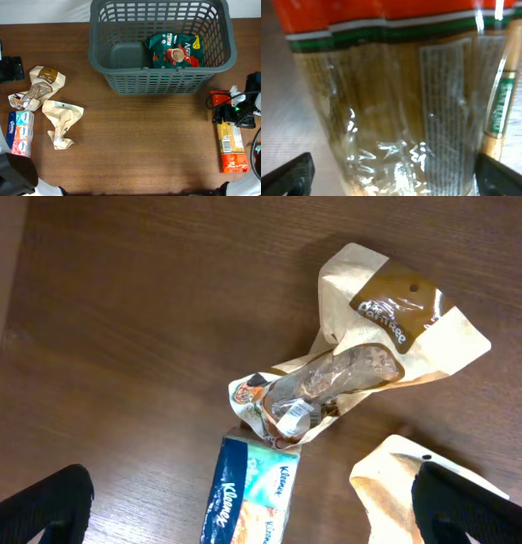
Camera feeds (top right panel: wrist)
Gripper-to-long spaghetti packet at <402, 102> alignment offset, please. Tell me briefly. Answer: Go 4 millimeters right and 34 millimeters up.
Depth estimate for the long spaghetti packet at <402, 102>, please. Tell me briefly. Answer: 82 millimeters, roughly.
